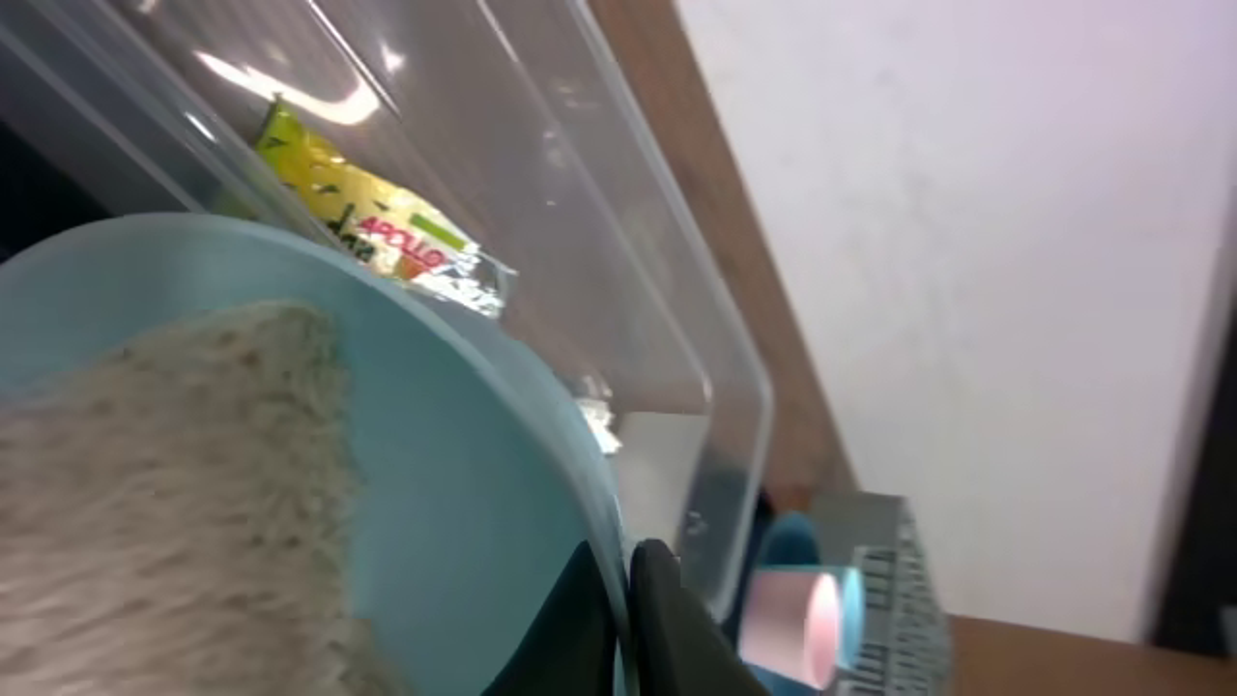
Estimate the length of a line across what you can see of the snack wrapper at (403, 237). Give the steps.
Physical span ≈ 12.2 cm
Edges: (260, 141), (503, 305)
Span in the image = √((503 - 260)² + (305 - 141)²) = 293 px
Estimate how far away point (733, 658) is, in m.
0.06
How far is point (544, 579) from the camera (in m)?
0.12
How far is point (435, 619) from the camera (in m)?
0.12
